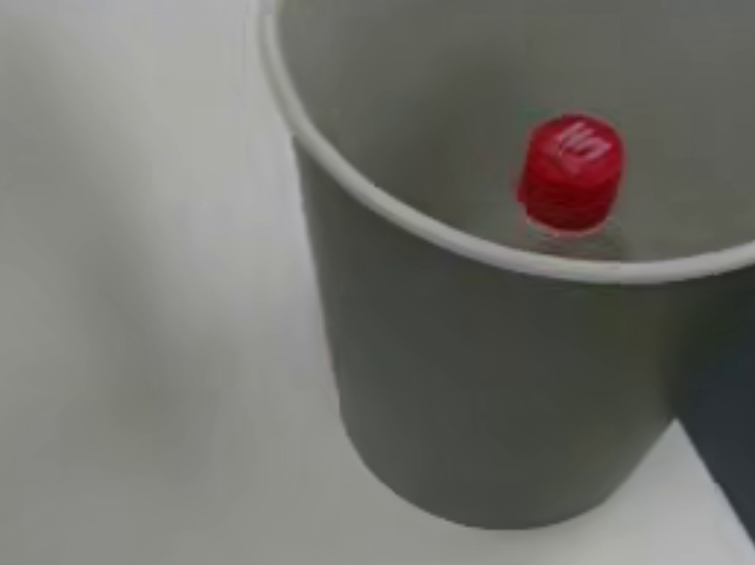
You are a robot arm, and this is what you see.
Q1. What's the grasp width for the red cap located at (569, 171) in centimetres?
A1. 2.9

